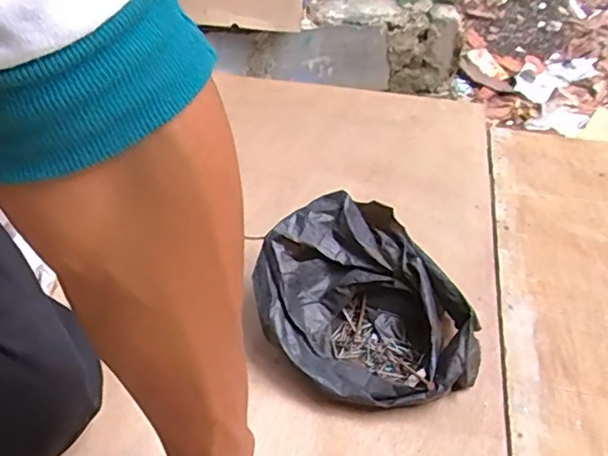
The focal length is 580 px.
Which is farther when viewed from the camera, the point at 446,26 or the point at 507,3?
the point at 507,3

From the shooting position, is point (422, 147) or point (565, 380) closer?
point (565, 380)

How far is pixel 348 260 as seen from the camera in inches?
21.31

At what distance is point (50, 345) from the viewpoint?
38.9 centimetres

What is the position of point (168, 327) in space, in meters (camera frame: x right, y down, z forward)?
(-0.053, 0.039, 0.224)

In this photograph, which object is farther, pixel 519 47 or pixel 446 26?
pixel 519 47

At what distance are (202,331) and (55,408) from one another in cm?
20.8

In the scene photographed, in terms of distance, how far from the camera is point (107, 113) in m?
0.169

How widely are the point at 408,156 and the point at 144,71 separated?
60.6 cm

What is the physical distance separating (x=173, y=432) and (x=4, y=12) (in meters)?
0.220

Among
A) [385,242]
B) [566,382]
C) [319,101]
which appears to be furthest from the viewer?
[319,101]

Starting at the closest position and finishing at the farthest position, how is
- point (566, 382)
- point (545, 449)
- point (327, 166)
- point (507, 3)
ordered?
point (545, 449), point (566, 382), point (327, 166), point (507, 3)

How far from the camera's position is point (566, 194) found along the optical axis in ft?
2.326

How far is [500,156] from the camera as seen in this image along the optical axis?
764mm

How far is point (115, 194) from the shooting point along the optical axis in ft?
0.616

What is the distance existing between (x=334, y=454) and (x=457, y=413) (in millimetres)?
114

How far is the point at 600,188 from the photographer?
71.4 centimetres

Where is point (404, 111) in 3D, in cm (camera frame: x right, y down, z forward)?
(14.6, -16.9, 83.2)

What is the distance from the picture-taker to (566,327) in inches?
21.89

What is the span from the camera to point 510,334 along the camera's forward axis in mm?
543

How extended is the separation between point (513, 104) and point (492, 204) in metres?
1.384

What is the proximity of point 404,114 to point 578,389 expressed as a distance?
17.81 inches

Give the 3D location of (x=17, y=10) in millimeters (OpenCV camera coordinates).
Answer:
(-70, -53, 141)
